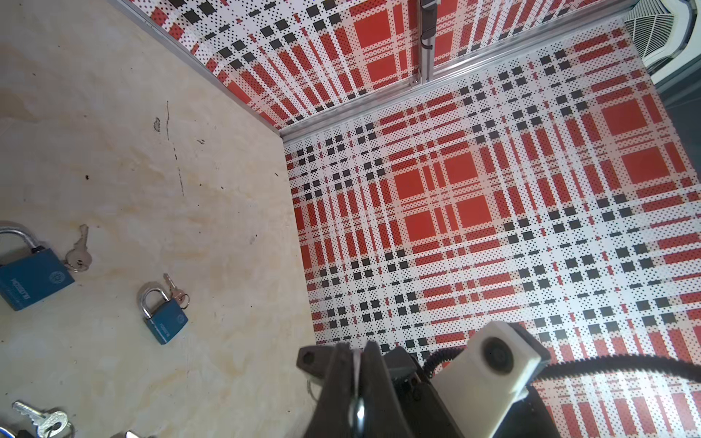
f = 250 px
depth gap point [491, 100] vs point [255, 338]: 21.9 cm
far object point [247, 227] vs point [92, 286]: point [247, 227]
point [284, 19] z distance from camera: 48.3 cm
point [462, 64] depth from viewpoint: 67.2 cm
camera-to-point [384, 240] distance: 70.0 cm
